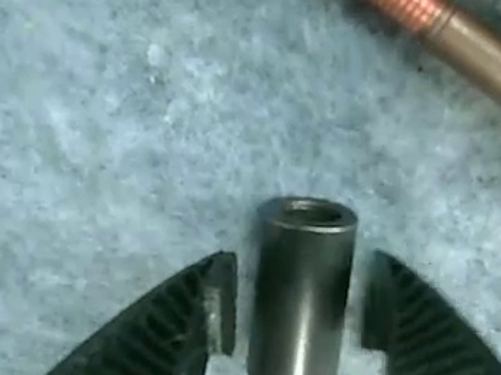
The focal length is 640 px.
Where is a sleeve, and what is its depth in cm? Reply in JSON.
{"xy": [302, 313], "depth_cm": 11.2}
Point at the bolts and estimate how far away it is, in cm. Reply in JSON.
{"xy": [483, 82], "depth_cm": 11.0}
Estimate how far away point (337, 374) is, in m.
0.133
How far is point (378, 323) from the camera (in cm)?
11.1
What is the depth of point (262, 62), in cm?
11.7
